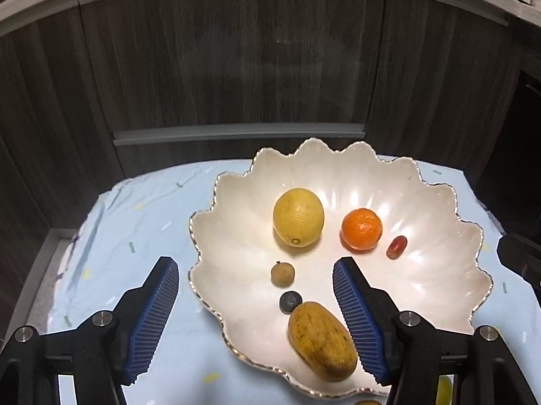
(1) Suppose a bug flipped the camera feed horizontally. Would the lemon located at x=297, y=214 then show up to the right or left of the red date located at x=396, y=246?
Solution: right
(2) Suppose the red date gets towed away from the lemon. Which side of the red date is at the front, right or left?
Solution: right
